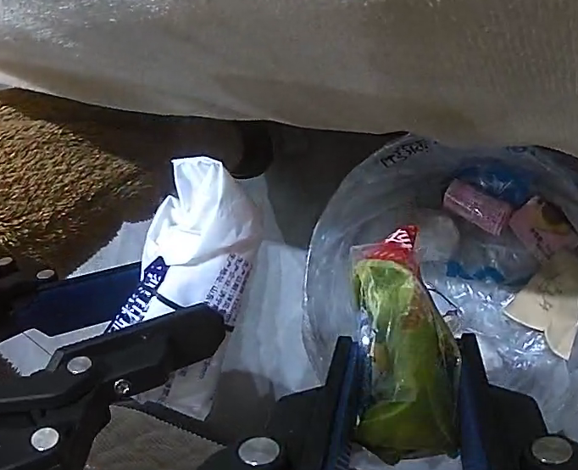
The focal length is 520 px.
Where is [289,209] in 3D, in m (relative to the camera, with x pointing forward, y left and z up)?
(0.618, 0.000, 0.029)

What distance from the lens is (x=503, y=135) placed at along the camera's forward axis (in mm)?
168

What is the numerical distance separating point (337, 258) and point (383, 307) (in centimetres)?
32.6

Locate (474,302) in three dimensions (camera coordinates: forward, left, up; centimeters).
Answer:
(47.4, -17.6, -6.6)

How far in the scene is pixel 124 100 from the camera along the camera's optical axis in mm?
267

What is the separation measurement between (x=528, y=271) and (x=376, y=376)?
38.7 cm

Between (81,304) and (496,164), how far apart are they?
0.388 m

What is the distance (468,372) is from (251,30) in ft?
0.359

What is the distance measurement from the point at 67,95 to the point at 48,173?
67mm

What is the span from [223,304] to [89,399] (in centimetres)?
5.4

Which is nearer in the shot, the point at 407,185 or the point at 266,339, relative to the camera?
the point at 407,185

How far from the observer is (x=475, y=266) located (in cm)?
47.5

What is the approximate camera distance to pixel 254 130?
0.549 meters

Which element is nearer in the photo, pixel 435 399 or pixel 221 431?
pixel 435 399

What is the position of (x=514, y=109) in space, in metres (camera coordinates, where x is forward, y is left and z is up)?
(0.141, -0.066, 0.038)

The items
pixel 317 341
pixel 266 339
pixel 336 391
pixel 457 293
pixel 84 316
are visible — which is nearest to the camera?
pixel 336 391

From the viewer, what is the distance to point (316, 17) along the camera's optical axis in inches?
4.96

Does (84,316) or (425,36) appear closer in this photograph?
(425,36)

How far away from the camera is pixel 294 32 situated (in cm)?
13.8

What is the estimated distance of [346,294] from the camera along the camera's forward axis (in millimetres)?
451

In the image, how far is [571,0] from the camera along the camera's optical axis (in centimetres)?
8.3

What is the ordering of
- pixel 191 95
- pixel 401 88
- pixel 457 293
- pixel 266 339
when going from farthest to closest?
pixel 266 339
pixel 457 293
pixel 191 95
pixel 401 88

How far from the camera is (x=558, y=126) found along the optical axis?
0.142 meters
